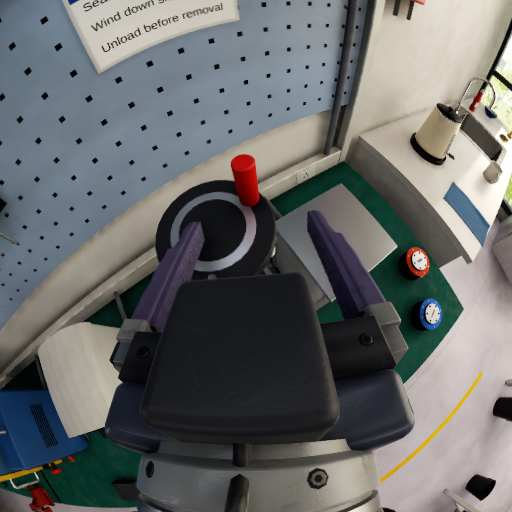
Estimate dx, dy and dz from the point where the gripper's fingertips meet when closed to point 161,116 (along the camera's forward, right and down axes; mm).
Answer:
(128, -156, -209)

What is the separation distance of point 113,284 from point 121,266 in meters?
0.06

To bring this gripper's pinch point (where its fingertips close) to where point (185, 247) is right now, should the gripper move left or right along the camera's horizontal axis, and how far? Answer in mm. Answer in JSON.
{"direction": "left", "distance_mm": 42}

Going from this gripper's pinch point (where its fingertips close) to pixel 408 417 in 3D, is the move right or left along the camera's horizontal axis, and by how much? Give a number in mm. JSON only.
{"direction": "right", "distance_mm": 37}

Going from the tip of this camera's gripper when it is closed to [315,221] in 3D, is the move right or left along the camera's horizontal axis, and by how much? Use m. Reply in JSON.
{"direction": "right", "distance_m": 0.041}

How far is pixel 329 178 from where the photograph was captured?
701mm

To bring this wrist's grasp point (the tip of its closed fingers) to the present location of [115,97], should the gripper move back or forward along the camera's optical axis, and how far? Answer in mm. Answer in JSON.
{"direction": "forward", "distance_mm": 52}

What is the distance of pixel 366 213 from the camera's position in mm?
393

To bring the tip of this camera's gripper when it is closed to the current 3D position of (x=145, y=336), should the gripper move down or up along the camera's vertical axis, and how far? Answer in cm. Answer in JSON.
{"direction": "down", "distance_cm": 5.0}

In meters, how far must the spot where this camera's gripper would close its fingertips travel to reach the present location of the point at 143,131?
0.29

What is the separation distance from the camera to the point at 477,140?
879 millimetres

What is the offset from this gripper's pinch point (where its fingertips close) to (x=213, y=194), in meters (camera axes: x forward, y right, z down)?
(0.031, -0.038, -0.034)

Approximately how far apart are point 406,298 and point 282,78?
0.65m

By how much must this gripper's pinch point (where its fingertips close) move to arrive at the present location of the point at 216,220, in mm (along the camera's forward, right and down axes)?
(22, -33, -8)

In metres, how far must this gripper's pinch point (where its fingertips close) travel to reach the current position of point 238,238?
0.02

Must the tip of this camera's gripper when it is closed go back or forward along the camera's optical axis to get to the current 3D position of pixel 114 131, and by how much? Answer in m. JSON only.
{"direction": "forward", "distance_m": 0.097}

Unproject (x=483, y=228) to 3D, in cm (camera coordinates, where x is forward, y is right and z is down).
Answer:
(52.4, 87.0, -10.5)

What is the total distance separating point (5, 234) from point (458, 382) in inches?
96.90

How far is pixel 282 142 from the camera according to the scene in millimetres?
543

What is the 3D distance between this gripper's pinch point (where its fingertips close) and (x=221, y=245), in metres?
0.03
